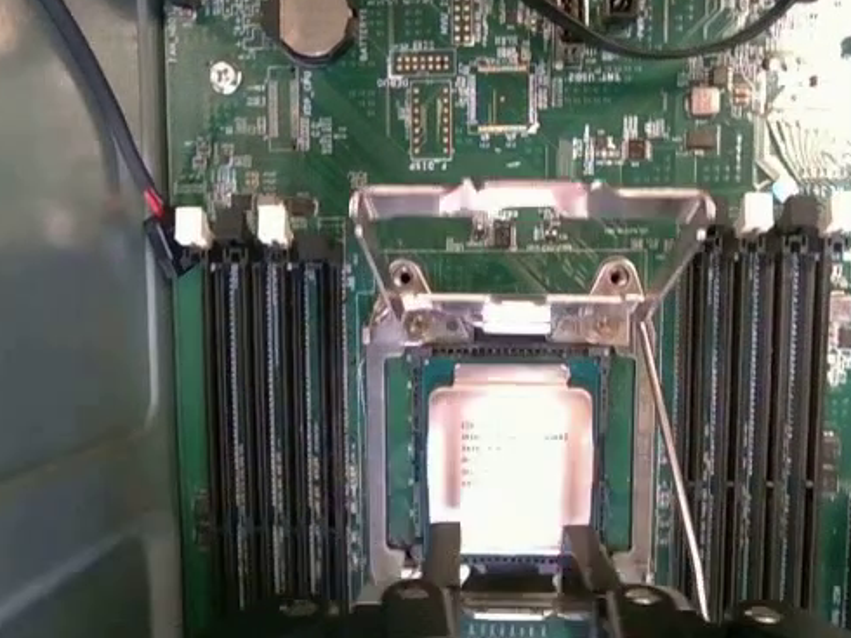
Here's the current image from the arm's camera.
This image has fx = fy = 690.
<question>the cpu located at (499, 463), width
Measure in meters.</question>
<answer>Best guess: 0.043m.</answer>
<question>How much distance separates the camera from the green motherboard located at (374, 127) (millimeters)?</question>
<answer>It's roughly 180mm from the lens.</answer>
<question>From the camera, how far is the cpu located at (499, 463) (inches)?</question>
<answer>Around 7.0in.</answer>
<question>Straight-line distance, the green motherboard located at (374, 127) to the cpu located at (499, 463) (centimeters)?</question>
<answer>Just about 9.4cm.</answer>
